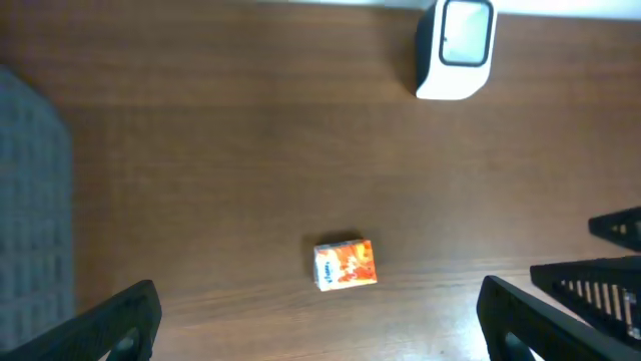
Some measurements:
Q: Left/right offset of the small orange box at (344, 260) with respect to the end effector? Roughly is fine. Reply in plain English.
A: I'd say 29 millimeters to the right.
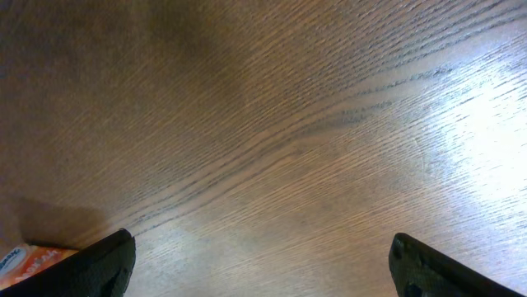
Q: Left/right offset of the orange packet at (30, 258) with respect to the end effector? Roughly is fine. Reply in plain English.
A: I'd say 214 millimeters to the left.
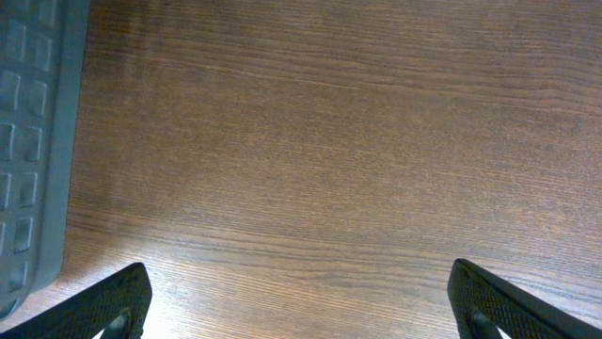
Q: Left/right offset of the grey basket at (42, 24) with respect to the end effector? Roughly is fine. Reply in plain English.
A: I'd say 206 millimeters to the left.
